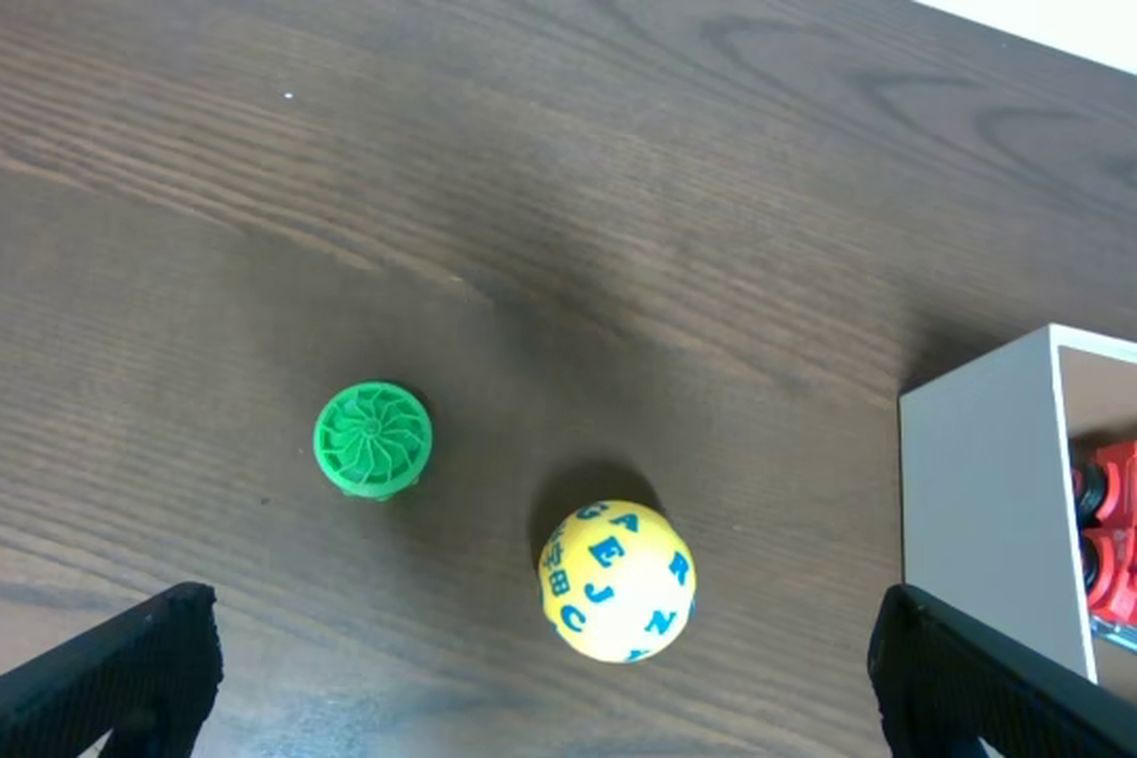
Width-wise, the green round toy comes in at 51 mm.
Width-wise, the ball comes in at 63 mm.
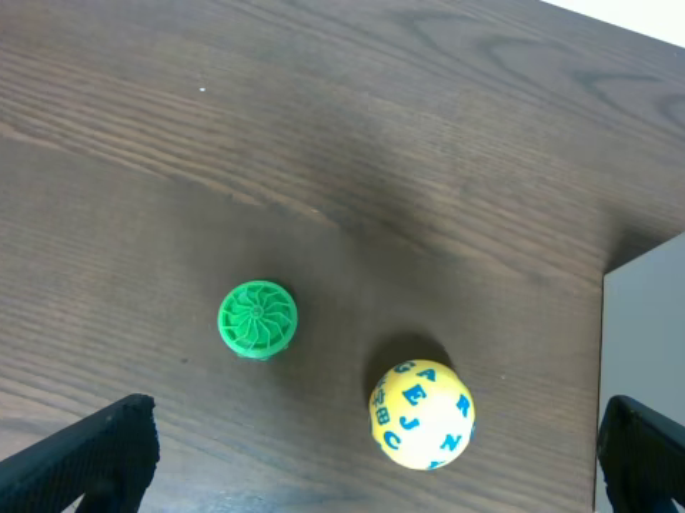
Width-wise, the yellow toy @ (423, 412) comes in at 61 mm.
